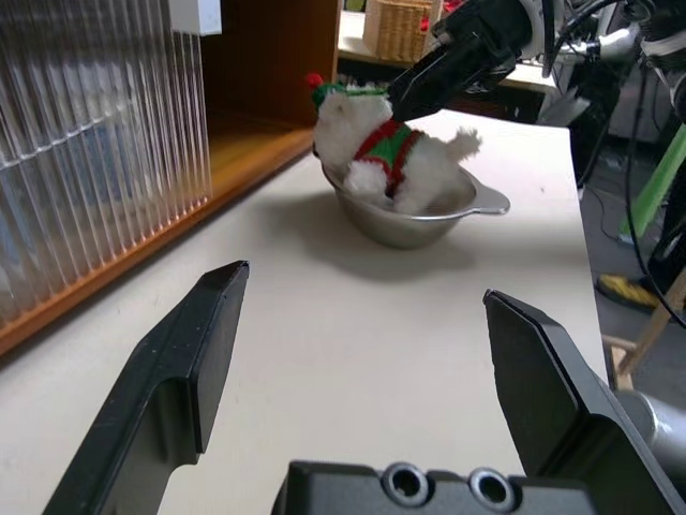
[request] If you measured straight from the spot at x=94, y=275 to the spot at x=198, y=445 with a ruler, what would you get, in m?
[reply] 0.216 m
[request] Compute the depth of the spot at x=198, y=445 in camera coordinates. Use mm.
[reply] 75 mm
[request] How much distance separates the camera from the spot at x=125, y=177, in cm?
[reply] 25.3 cm
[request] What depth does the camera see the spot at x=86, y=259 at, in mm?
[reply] 246 mm
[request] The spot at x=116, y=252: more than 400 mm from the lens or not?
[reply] no
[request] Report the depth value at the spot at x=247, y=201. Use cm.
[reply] 37.7 cm
